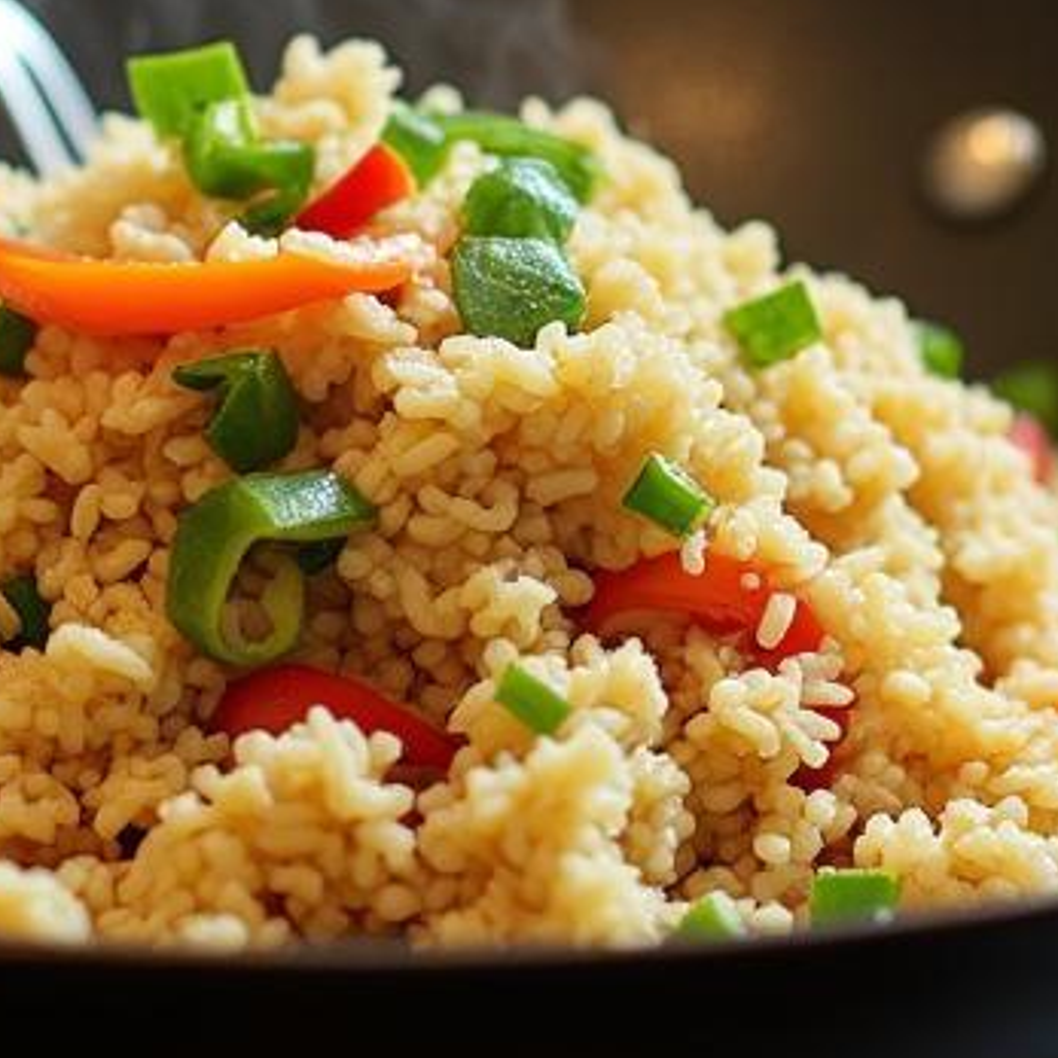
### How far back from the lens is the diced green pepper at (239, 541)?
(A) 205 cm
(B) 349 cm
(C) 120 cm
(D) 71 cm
D

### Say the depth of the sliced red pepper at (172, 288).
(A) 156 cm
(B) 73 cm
B

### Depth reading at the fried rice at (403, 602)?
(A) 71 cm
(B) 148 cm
A

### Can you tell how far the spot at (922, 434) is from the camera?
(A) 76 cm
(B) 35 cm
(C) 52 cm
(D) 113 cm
A

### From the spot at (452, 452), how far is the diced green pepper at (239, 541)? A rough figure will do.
3 cm.

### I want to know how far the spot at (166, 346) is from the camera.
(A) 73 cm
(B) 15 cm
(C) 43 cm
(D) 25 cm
A

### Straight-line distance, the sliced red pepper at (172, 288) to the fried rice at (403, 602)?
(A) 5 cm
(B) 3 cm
A

